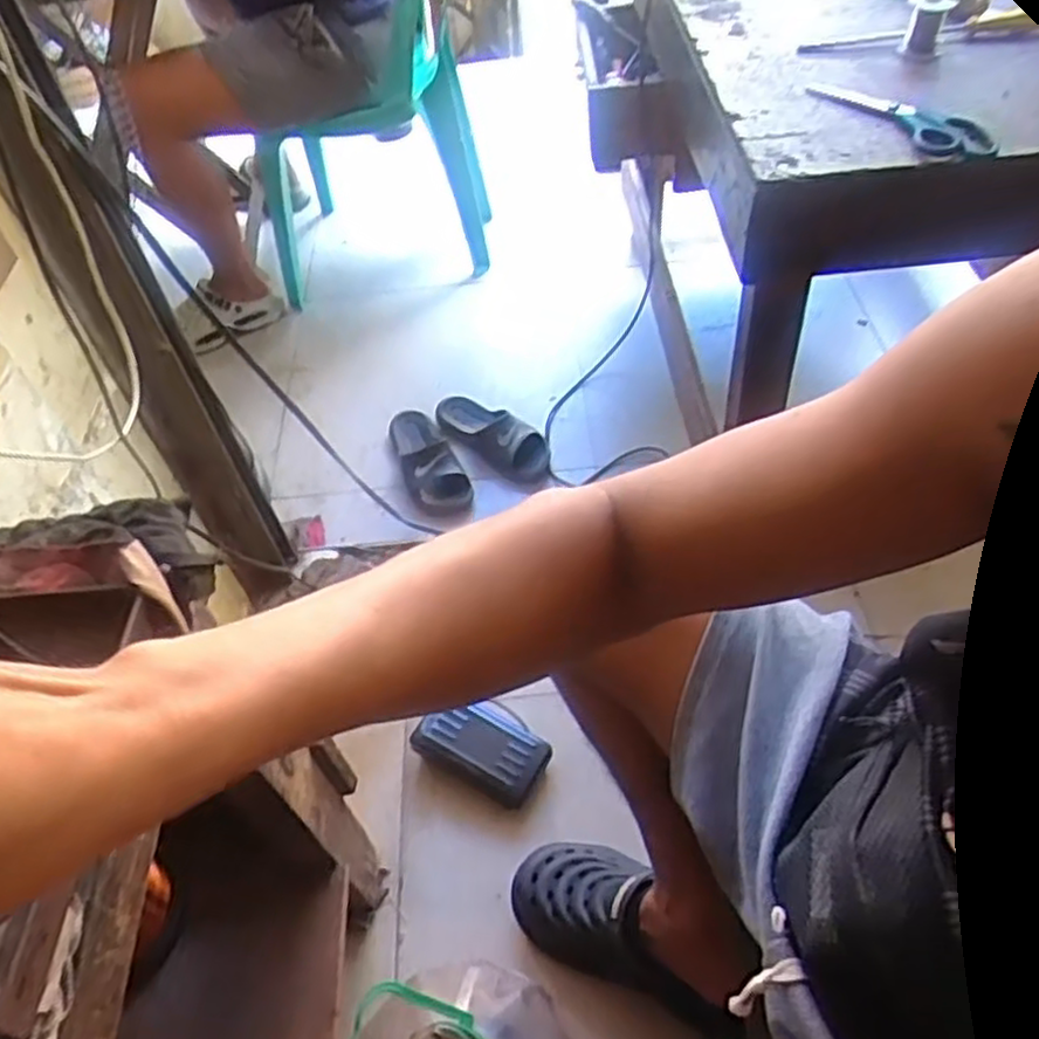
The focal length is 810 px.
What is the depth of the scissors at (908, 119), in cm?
84.9
